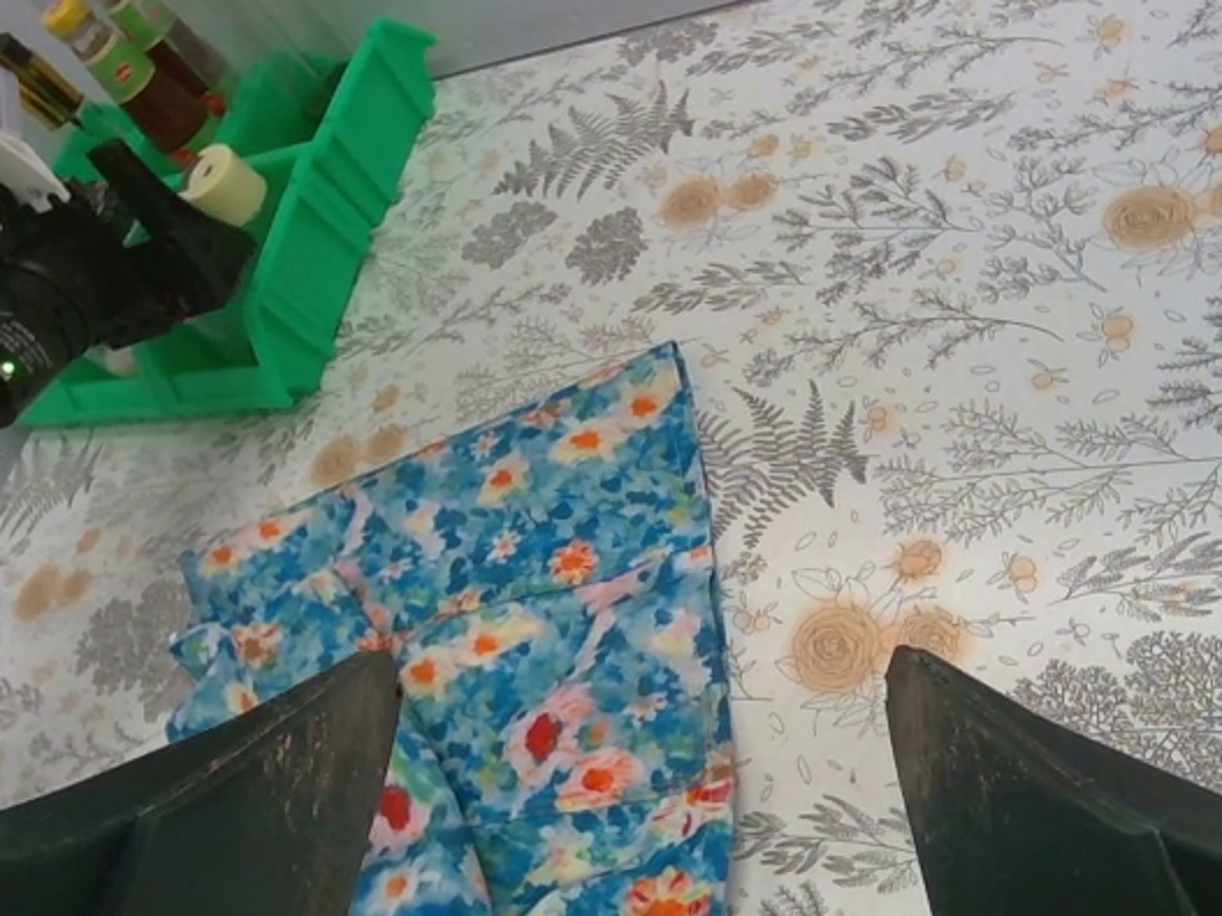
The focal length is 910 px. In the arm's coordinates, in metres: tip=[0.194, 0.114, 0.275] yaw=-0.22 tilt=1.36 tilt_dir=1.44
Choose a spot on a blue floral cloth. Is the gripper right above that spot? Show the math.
Blue floral cloth: at (525, 557)
Where the gripper would land: (908, 877)
Offset right in the picture ≈ -0.181 m
Offset up in the picture ≈ 0.174 m
Picture right, in the arm's axes = (cos(yaw), sin(yaw)) = (cos(-0.22), sin(-0.22)) = (0.976, -0.218)
Picture up, in the arm's axes = (-sin(yaw), cos(yaw)) = (0.218, 0.976)
Move = offset right · picture right + offset up · picture up = -0.181 · (0.976, -0.218) + 0.174 · (0.218, 0.976) = (-0.139, 0.209) m
New position = tip + move = (0.194, 0.114) + (-0.139, 0.209) = (0.055, 0.323) m
Length of the move = √((-0.139)² + 0.209²) = 0.251 m
Lined up (within 0.02 m)? 0.251 ≥ 0.02, so no
